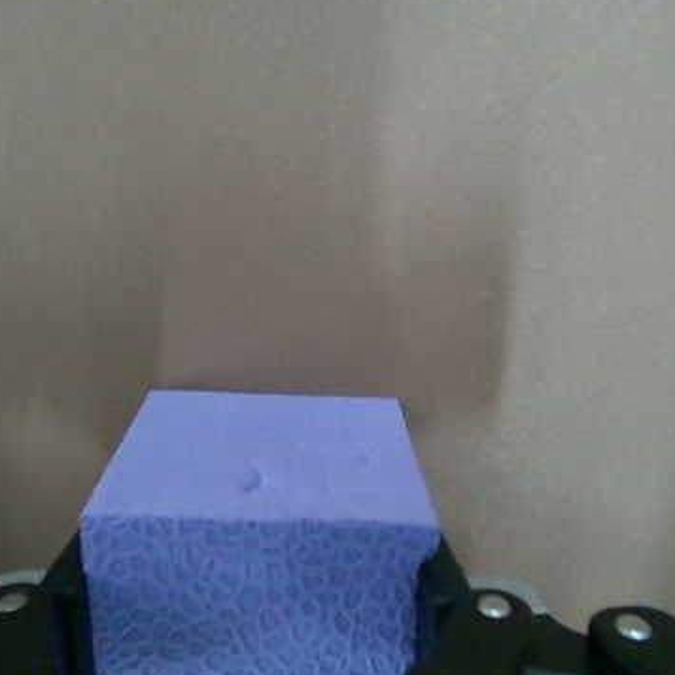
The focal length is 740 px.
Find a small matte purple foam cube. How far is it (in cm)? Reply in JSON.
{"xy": [259, 530], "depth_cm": 12.3}
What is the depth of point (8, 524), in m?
0.19
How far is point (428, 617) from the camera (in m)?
0.12
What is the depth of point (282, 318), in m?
0.17
